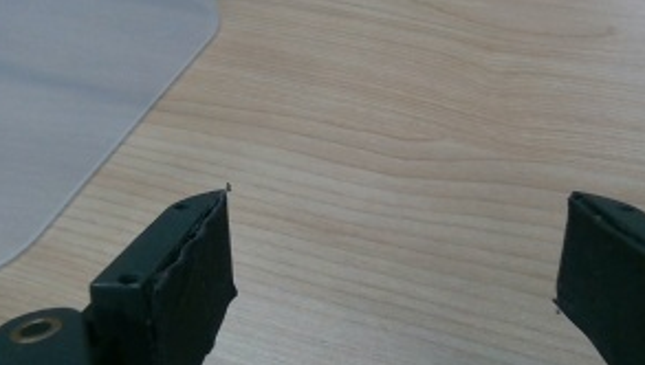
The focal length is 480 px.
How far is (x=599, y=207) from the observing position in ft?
0.273

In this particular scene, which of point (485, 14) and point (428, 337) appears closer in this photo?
point (428, 337)

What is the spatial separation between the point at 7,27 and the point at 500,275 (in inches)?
10.93

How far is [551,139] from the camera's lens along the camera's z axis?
0.179m

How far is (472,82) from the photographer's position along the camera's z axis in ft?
0.668

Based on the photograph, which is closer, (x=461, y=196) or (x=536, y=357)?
(x=536, y=357)

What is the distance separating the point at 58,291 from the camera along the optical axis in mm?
160

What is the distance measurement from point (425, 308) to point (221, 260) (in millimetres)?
73

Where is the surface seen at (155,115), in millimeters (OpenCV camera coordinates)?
(-71, -29, 209)

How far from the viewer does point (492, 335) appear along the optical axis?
135mm

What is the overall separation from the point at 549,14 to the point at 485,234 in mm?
138

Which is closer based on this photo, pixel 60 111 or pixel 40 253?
pixel 40 253

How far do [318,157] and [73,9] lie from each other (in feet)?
0.597

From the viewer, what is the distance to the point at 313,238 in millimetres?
162

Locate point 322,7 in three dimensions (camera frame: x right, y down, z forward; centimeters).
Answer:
(0.1, -9.1, 25.1)

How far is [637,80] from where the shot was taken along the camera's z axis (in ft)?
0.641

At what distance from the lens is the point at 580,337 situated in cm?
13.1
